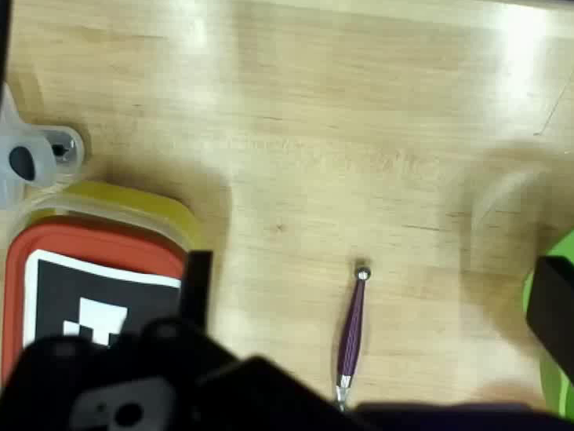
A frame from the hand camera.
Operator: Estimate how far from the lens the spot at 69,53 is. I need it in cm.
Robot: 35
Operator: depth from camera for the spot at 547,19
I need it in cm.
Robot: 34
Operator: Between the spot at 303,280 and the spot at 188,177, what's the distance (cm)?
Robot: 11
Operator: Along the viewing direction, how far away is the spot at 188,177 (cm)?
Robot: 37
